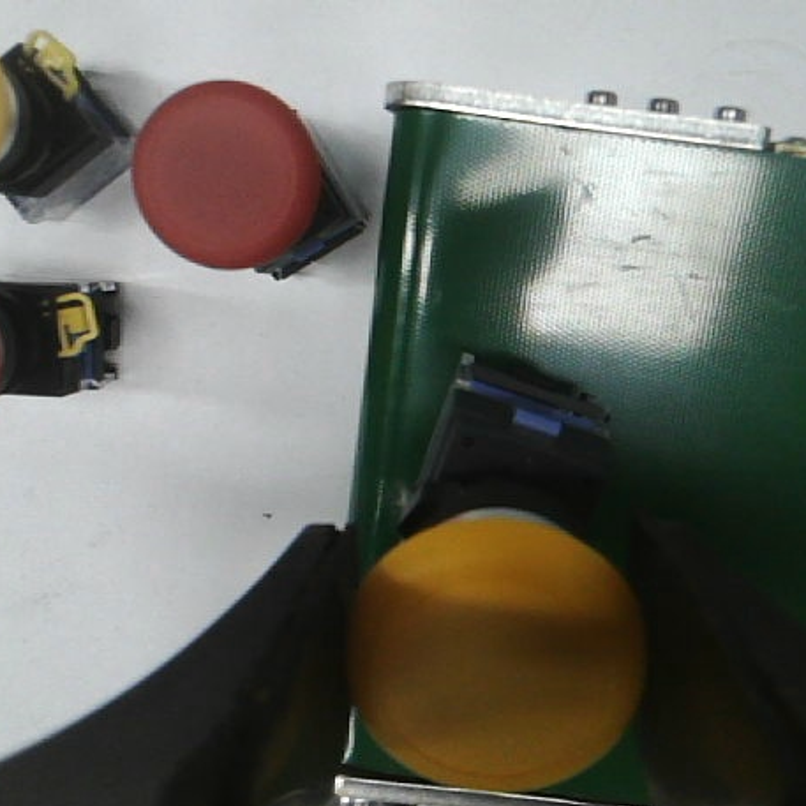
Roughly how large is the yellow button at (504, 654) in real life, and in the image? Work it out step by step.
Real span ≈ 3.9 cm
Edges: (350, 654), (644, 654)
Span in the image = 644 − 350 = 294 px
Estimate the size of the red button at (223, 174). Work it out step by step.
Real span ≈ 3.8 cm
Edges: (133, 174), (320, 174)
Span in the image = 320 − 133 = 187 px
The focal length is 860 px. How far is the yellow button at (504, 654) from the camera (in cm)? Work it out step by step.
Distance = focal length × real span / span in the image = 860 × 3.9 / 294 = 11.4 cm
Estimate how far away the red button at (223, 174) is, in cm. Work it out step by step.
Distance = focal length × real span / span in the image = 860 × 3.8 / 187 = 17.5 cm
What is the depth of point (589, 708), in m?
0.109
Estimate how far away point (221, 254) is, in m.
0.181
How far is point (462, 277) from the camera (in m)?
0.186
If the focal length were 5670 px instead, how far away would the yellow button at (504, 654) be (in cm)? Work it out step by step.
Distance = focal length × real span / span in the image = 5670 × 3.9 / 294 = 75.2 cm
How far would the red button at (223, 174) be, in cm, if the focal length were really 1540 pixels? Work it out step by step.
Distance = focal length × real span / span in the image = 1540 × 3.8 / 187 = 31.3 cm
